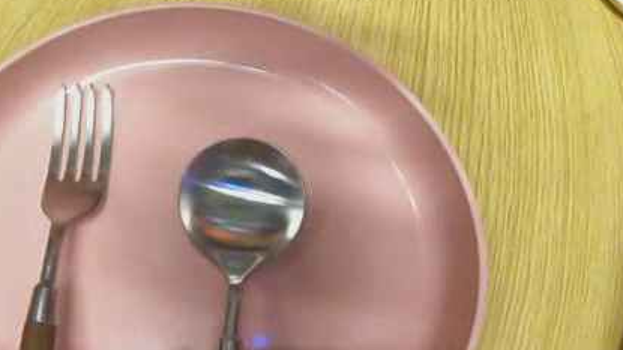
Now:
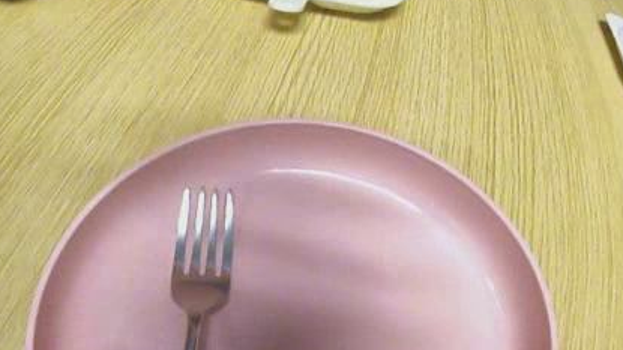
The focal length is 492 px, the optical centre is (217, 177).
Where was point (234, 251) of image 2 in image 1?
[113, 153]
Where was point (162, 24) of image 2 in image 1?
out of view
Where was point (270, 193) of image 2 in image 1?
[156, 87]
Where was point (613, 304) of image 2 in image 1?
[571, 218]
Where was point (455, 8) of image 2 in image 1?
out of view
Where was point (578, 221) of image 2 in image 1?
[528, 121]
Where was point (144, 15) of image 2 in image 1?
out of view
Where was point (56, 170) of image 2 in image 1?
out of view
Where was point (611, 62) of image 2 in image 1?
out of view
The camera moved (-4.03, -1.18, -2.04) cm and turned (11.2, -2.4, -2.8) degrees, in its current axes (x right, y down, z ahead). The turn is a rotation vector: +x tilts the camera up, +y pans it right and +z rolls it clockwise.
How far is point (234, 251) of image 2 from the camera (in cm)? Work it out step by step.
Same point in image 1: (113, 153)
Lens distortion: too large to triangulate
Depth by eye ≈ 20.7 cm
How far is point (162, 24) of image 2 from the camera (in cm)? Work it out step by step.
Same point in image 1: out of view, so can't triangulate
Depth by eye ≈ 31.8 cm
